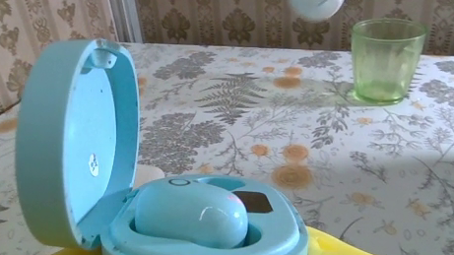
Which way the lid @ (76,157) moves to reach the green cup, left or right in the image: right.
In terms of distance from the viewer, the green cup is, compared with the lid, farther.
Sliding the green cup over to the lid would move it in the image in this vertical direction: down.
